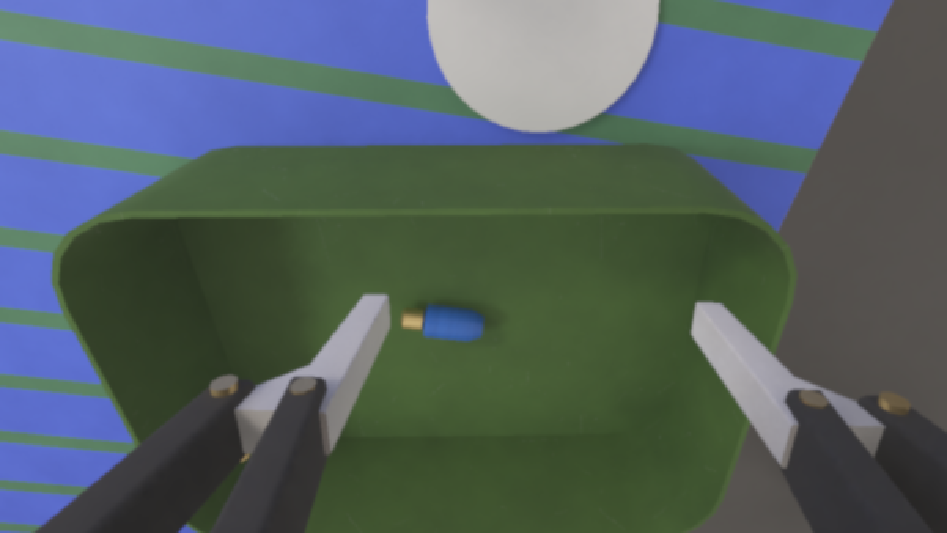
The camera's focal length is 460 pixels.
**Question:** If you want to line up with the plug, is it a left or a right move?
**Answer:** left

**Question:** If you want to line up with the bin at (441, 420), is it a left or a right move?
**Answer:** left

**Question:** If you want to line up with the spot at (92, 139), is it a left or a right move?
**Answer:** left

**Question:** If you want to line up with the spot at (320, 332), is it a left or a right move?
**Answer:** left

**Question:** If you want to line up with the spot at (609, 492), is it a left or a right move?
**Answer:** right

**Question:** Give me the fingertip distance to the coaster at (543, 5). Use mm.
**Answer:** 138

